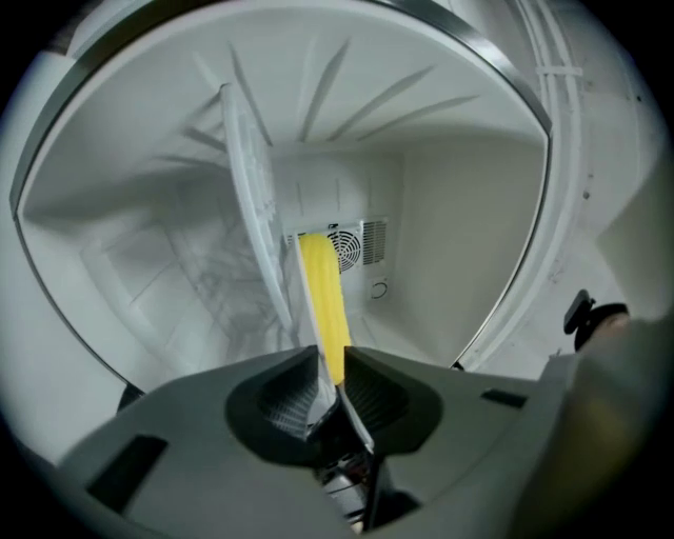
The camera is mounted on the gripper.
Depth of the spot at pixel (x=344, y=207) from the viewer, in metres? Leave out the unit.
0.251
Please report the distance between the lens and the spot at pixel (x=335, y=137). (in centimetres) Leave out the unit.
15.9
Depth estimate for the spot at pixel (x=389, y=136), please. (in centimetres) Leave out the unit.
15.6
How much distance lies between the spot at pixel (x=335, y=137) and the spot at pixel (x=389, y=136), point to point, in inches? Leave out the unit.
2.6
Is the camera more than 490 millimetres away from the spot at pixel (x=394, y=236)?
No.
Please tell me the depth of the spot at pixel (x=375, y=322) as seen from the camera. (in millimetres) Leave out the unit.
350
